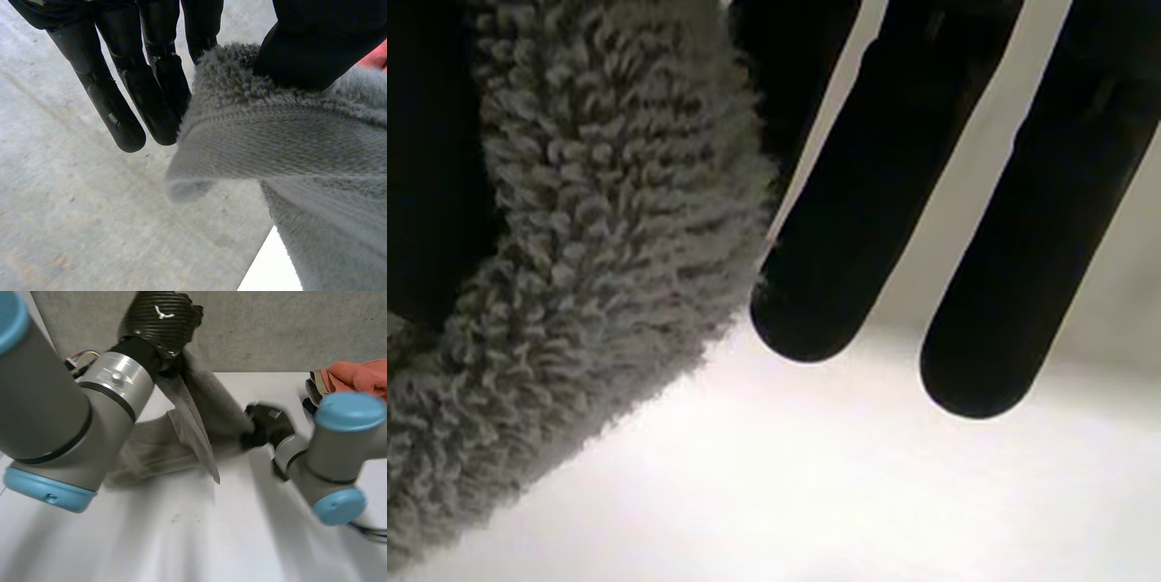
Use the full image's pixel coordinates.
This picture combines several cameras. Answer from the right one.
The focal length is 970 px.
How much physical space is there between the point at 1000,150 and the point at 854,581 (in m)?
0.362

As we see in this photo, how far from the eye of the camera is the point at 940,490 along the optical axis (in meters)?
0.426

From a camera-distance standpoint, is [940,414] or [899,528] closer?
[899,528]

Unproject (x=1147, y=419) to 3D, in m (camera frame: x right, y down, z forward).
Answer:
(0.227, 0.079, 0.610)

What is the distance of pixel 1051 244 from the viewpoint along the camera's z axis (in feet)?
0.408

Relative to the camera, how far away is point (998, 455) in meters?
0.489

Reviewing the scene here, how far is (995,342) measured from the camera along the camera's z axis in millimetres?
126

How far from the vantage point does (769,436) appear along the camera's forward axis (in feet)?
1.500

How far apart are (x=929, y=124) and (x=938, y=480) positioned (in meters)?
0.325

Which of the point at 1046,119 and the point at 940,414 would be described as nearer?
the point at 1046,119

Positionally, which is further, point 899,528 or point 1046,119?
point 899,528

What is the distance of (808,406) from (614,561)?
216 millimetres

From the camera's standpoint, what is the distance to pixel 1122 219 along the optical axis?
60.0cm

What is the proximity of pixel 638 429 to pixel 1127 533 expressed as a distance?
214mm

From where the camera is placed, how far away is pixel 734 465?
41.0cm

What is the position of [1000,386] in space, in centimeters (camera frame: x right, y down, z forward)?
(2.9, 1.2, 12.7)

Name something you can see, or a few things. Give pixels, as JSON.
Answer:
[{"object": "towel", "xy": [447, 347]}]

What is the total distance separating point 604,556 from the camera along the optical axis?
0.313 meters
